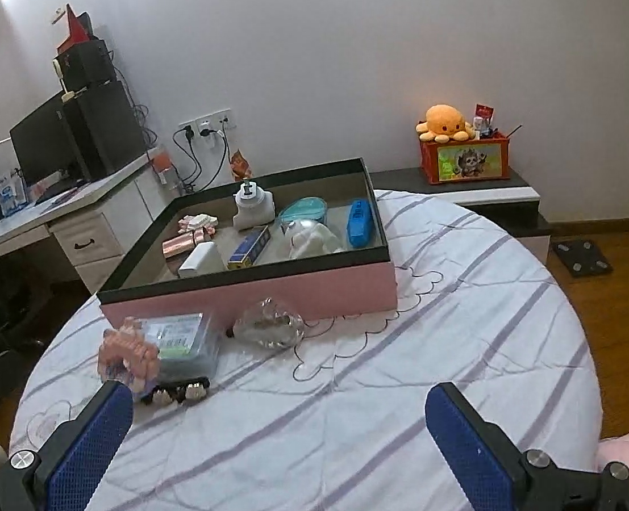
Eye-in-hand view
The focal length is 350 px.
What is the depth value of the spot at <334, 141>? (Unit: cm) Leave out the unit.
140.0

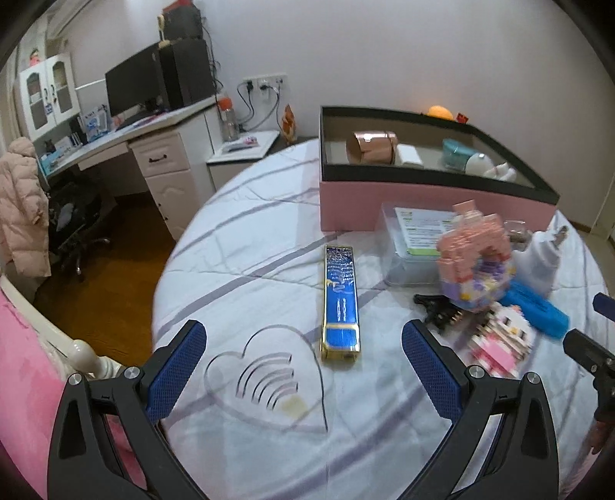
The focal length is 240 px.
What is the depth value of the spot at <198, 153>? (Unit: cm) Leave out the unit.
97.3

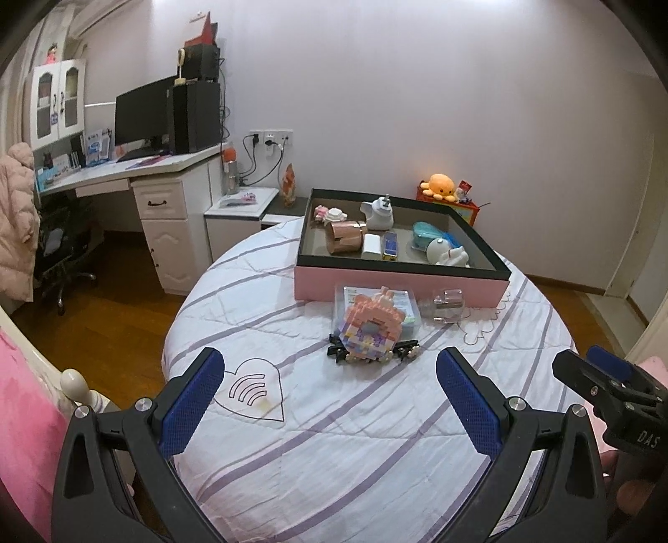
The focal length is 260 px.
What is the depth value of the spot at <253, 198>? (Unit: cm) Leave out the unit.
120.9

